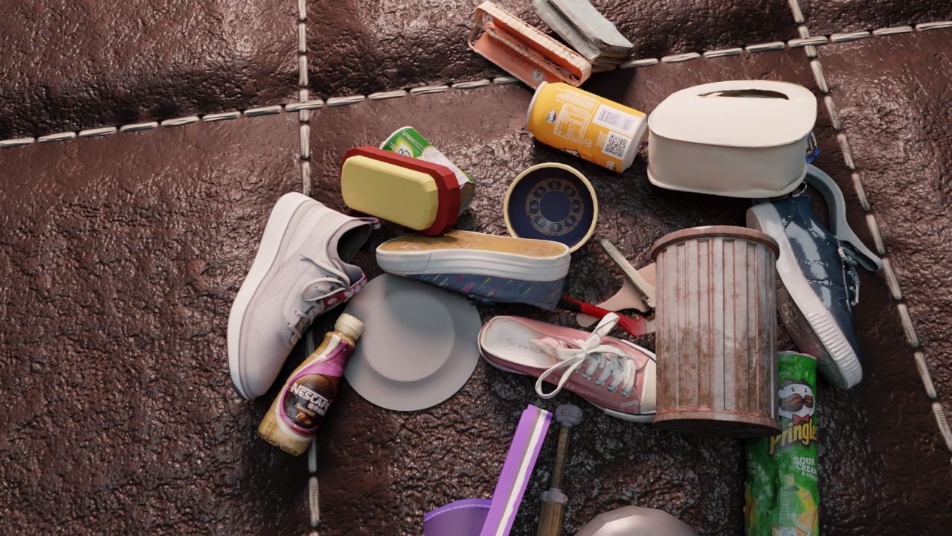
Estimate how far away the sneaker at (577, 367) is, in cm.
75.9
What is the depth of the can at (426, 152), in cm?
86.9
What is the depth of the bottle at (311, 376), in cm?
78.6
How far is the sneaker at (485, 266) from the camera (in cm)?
81.8
